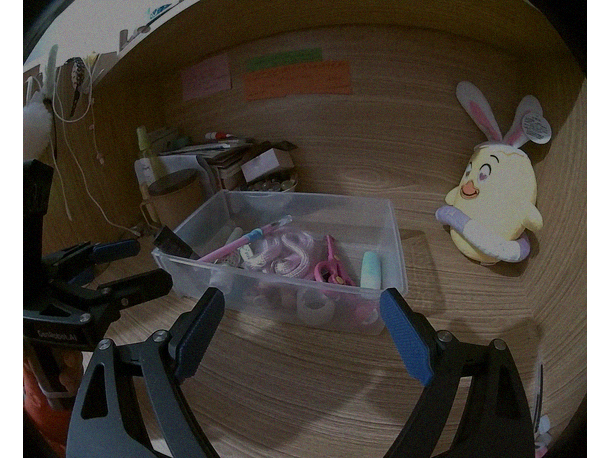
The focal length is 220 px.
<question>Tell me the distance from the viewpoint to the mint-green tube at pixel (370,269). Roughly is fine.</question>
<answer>25 centimetres</answer>
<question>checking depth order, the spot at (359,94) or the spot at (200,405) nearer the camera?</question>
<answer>the spot at (200,405)</answer>
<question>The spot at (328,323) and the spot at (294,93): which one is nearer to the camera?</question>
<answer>the spot at (328,323)</answer>
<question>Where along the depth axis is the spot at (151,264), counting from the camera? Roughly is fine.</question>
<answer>31 centimetres</answer>
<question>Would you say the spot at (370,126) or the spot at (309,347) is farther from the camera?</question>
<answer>the spot at (370,126)</answer>
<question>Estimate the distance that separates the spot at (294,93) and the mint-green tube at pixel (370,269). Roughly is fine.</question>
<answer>32 centimetres</answer>
